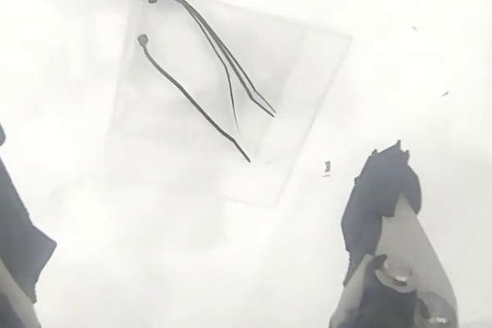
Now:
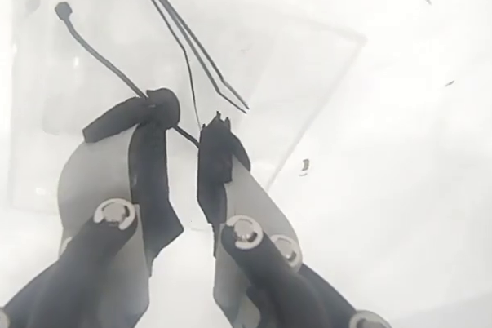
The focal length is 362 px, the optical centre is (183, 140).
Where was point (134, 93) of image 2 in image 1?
[187, 100]
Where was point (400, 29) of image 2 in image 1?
[394, 45]
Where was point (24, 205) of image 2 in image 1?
[99, 194]
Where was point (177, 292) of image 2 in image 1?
[220, 284]
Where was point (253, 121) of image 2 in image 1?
[281, 122]
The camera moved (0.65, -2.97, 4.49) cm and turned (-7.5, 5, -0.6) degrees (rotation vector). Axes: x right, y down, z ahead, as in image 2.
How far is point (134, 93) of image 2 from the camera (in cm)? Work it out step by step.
In image 1: (187, 100)
Lens distortion: small
With the camera's turn undone = (187, 100) rotated by (7.5, -5, 0.6) degrees = (156, 51)
Parallax in y = 51 − 93 = -42 px
Pixels from centre = 51 − 140 = -89 px
Depth = (focal length × move down − pixels from centre × move ahead) / parallax = (362 × (-2.97) − (-89) × 4.49) / (-42) = (-1075.14 − (-399.61)) / (-42) = -675.53 / (-42) = 16.1 cm
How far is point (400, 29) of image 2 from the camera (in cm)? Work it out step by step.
In image 1: (394, 45)
Lens distortion: small
With the camera's turn undone = (394, 45) rotated by (7.5, -5, 0.6) degrees = (363, 0)
Parallax in x = 363 − 400 = -37 px
Pixels from centre = 363 − 183 = 180 px
Depth = (focal length × move right − pixels from centre × move ahead) / parallax = (362 × 0.65 − 180 × 4.49) / (-37) = (235.3 − 808.2) / (-37) = -572.9 / (-37) = 15.5 cm
